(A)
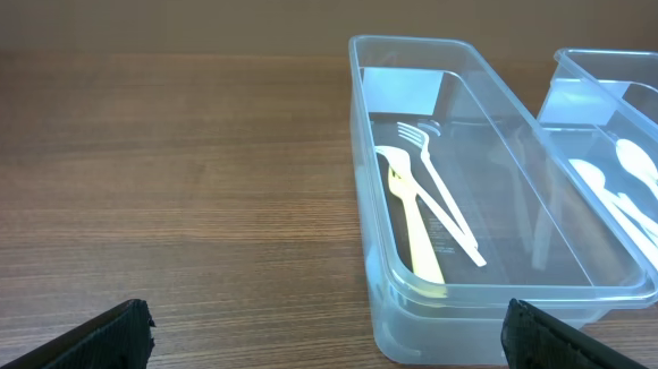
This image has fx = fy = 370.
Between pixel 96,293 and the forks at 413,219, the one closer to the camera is pixel 96,293.
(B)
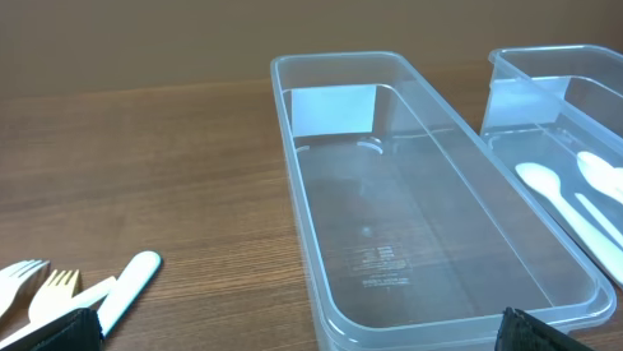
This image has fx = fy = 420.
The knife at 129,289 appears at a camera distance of 291 mm.
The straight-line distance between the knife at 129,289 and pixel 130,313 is 18 mm.
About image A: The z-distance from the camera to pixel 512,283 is 283 mm.
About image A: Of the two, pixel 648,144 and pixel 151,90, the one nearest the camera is pixel 648,144.
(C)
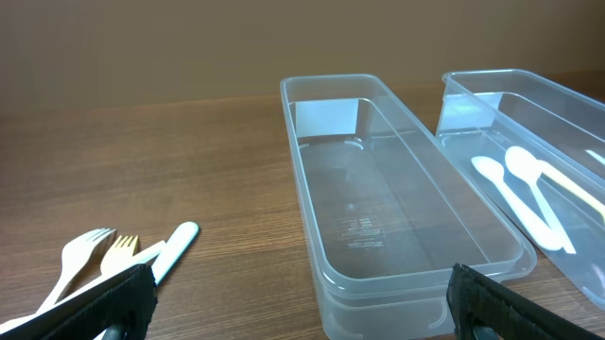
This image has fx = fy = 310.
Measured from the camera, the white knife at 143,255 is 291 mm away.
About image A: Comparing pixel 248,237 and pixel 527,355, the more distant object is pixel 248,237.
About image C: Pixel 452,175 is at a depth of 253 mm.
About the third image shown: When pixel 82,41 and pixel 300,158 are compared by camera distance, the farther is pixel 82,41.
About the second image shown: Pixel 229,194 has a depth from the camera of 388 mm.
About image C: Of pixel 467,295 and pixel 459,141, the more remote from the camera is pixel 459,141.
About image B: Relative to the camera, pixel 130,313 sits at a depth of 281 mm.
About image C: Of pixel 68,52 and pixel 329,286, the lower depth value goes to pixel 329,286.
